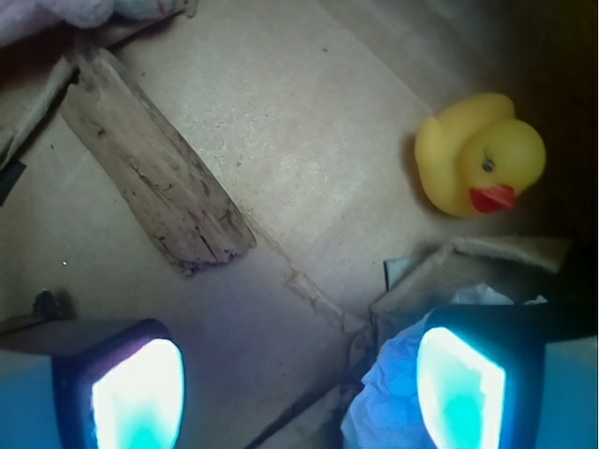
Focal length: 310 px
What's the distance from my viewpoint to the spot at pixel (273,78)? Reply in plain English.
Close to 3.4 inches.

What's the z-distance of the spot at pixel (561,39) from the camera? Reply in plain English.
2.9 inches.

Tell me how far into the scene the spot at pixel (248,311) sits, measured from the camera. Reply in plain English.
The camera is 3.5 inches from the spot at pixel (248,311).

